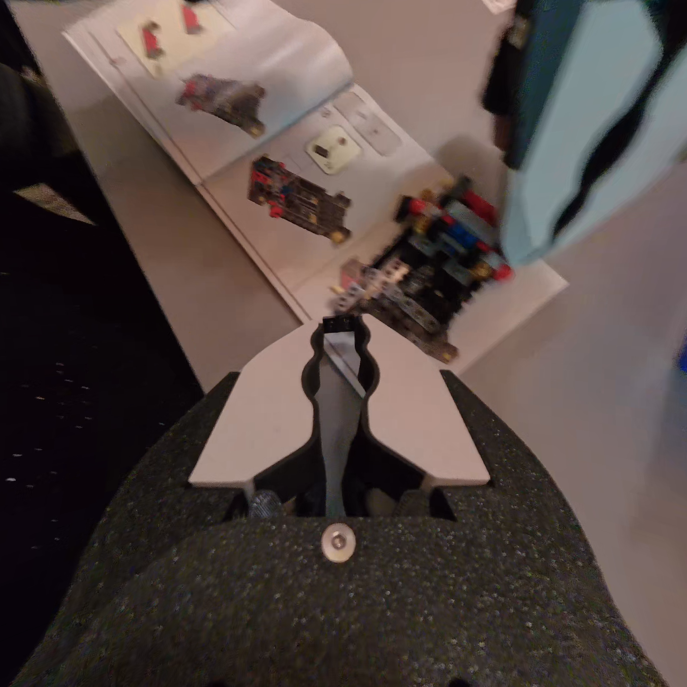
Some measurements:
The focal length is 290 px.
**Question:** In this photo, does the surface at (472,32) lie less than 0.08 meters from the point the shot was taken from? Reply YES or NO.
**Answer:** NO

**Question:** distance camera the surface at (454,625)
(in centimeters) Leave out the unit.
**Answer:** 4.1

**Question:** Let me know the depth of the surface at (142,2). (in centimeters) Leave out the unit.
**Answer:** 22.1

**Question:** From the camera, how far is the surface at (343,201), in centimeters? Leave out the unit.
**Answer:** 17.6

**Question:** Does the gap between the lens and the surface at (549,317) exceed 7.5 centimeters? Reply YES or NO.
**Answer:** YES

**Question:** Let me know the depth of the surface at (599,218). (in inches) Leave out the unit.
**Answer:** 4.8

